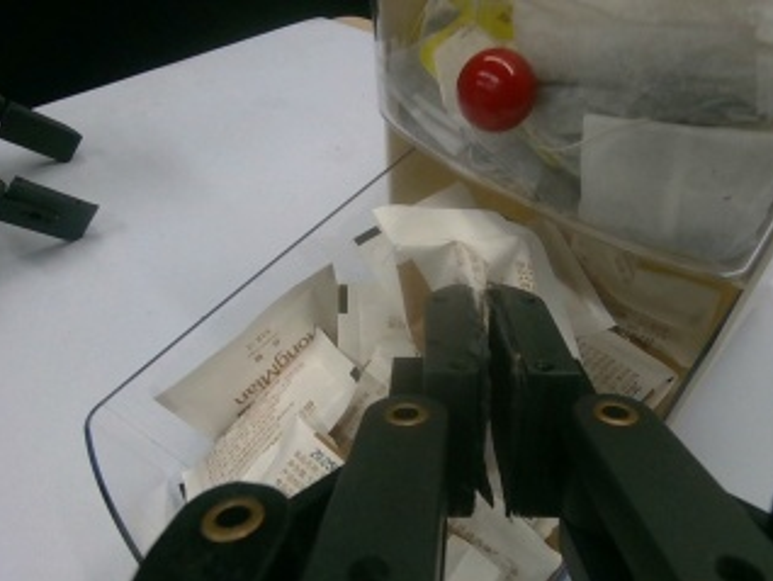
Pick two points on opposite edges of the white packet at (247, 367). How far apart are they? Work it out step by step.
Physical size ≈ 6.1 cm
Edge pixels: (184, 419), (334, 298)
Size in pixels = √((334 − 184)² + (419 − 298)²) = 193 px
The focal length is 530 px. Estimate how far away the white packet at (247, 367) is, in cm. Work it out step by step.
Depth = focal length × physical size / size in pixels = 530 × 6.1 / 193 = 16.8 cm
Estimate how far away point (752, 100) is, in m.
0.095
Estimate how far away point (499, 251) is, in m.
0.123
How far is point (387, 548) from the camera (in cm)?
4.9
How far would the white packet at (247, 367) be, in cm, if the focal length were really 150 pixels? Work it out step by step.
Depth = focal length × physical size / size in pixels = 150 × 6.1 / 193 = 4.7 cm
